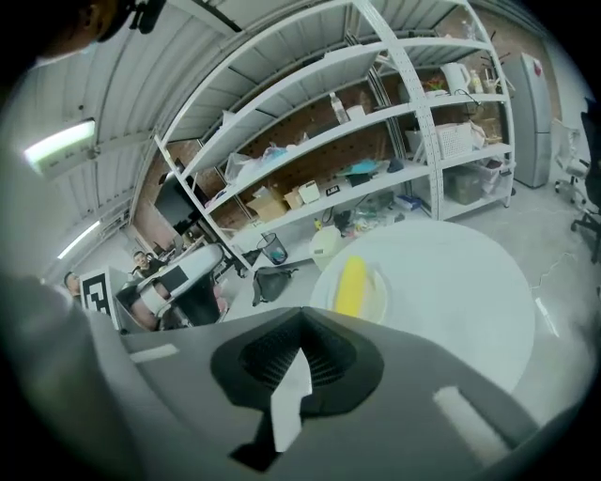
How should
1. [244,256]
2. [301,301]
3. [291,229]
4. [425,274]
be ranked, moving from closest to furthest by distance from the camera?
[425,274]
[301,301]
[291,229]
[244,256]

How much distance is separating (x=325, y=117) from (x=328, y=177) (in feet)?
1.996

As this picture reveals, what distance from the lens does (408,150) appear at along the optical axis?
108.9cm

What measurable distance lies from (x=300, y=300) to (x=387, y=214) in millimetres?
1083

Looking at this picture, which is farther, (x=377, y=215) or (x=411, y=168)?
(x=377, y=215)

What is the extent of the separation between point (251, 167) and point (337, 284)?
3.587 feet

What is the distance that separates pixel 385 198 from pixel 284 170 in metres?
1.119

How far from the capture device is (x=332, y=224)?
1.443 metres

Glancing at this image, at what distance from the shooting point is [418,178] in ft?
3.824

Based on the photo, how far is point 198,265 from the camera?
134 millimetres

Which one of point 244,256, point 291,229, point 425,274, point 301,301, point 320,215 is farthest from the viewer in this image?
point 244,256

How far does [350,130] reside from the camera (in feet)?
2.284

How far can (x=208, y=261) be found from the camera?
0.142 m

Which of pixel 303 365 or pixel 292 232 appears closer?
pixel 303 365

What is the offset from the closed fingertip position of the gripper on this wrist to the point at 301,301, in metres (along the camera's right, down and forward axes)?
(-0.003, 0.470, 1.040)

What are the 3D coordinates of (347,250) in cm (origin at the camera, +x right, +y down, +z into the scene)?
(13.6, 3.4, 41.8)

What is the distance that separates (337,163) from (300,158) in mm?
401

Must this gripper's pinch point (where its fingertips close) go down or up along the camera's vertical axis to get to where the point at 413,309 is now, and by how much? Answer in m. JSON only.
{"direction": "down", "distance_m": 0.082}

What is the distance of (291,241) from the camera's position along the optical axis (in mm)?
1632

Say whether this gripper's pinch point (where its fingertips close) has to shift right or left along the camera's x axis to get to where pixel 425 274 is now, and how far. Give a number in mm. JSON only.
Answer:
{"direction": "right", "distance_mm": 274}

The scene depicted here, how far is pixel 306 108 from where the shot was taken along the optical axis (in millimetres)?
1089

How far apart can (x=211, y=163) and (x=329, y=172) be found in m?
1.296

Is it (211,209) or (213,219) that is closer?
(211,209)

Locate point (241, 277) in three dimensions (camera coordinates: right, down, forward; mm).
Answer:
(-873, 548, 1901)

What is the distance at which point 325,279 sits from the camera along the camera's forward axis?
0.365 metres

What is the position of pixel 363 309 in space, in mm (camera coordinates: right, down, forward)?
(121, 140, 253)

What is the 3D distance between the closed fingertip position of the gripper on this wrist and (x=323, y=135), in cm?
93.3
